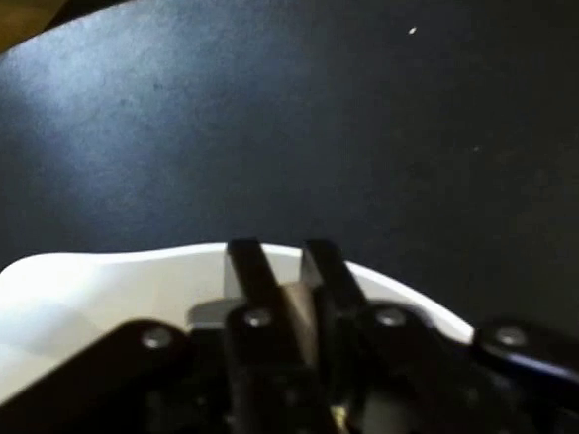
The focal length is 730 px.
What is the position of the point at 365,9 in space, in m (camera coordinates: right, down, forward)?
(0.046, -0.132, 0.479)

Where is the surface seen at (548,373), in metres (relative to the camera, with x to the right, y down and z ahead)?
(0.039, 0.024, 0.120)

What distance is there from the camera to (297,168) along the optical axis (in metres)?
0.471

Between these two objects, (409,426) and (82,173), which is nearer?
(409,426)

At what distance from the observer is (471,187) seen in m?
0.469

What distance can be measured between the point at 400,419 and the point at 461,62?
393 millimetres

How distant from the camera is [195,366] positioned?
0.123 meters

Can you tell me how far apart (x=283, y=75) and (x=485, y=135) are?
0.128 metres

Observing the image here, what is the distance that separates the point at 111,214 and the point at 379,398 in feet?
1.222

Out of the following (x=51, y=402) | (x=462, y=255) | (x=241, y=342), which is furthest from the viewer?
(x=462, y=255)

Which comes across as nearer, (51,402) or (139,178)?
(51,402)

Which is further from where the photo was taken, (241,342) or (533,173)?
(533,173)

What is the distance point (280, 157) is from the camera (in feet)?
1.549

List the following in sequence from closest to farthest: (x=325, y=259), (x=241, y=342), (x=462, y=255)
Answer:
(x=241, y=342), (x=325, y=259), (x=462, y=255)

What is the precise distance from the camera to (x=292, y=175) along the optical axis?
471mm

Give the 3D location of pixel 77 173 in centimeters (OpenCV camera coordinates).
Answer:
(-14.2, -3.0, 47.3)

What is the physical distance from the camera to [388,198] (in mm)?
469

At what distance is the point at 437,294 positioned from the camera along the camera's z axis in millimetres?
463

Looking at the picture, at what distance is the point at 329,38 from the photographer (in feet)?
1.567

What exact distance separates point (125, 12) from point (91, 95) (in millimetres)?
60

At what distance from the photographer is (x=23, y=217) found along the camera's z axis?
1.545 ft

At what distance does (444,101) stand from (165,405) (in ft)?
1.270

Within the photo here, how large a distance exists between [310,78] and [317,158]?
0.171ft
